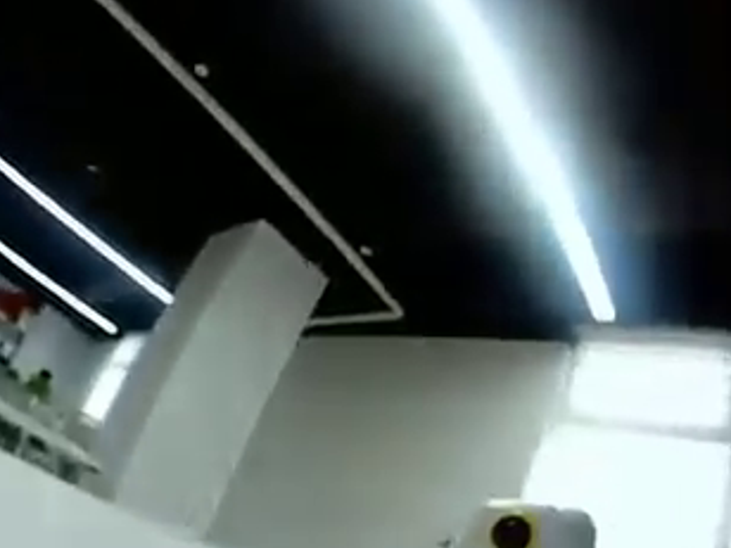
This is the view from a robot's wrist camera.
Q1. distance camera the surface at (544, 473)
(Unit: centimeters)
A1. approximately 258.0 centimeters

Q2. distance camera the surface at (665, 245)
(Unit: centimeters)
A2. approximately 246.1 centimeters

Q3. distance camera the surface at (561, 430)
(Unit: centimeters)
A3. approximately 270.3 centimeters

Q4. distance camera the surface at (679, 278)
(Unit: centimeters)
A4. approximately 257.1 centimeters

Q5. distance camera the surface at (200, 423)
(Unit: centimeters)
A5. approximately 279.2 centimeters

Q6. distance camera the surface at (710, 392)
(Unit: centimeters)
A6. approximately 232.4 centimeters

